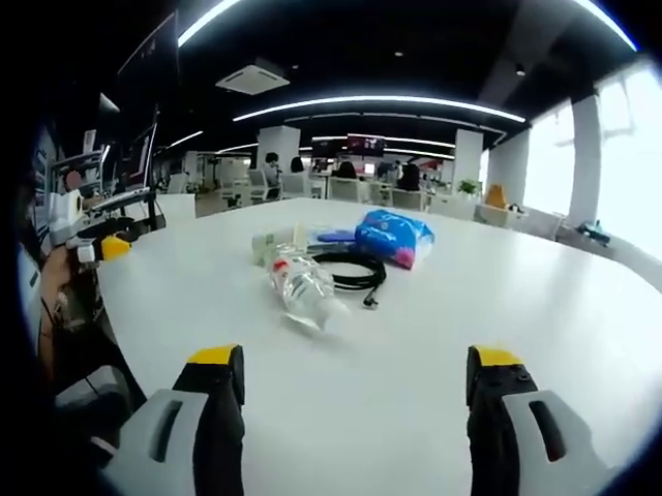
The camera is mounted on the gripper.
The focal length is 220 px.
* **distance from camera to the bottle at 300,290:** 0.22 metres
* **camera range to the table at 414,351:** 0.20 metres
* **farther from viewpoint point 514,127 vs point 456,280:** Point 514,127
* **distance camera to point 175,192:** 2.09 metres
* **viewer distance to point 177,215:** 1.77 metres
